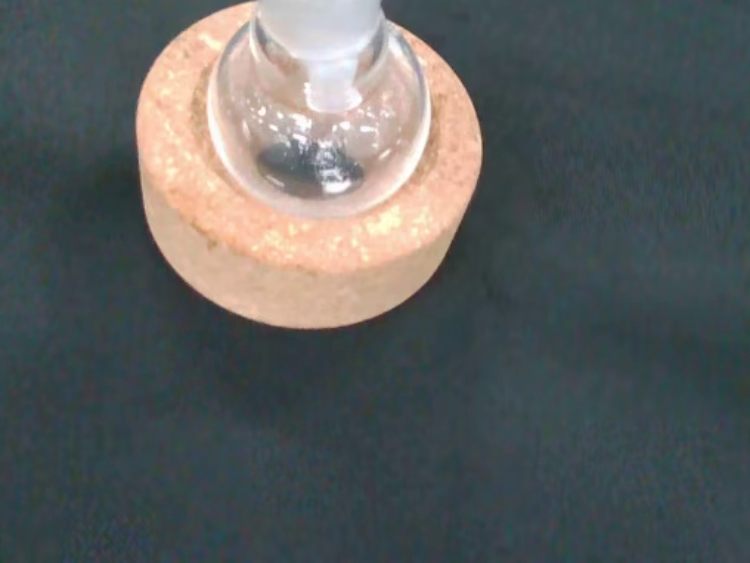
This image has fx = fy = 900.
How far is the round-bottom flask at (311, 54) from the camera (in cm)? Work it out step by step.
Real span ≈ 4.2 cm
Opposite edges: (230, 40), (422, 75)
Span in pixels = √((422 - 230)² + (75 - 40)²) = 195 px
Distance = focal length × real span / span in pixels = 900 × 4.2 / 195 = 19.4 cm
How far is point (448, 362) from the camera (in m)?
0.214
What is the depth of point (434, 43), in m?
0.268
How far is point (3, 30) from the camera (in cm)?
23.4
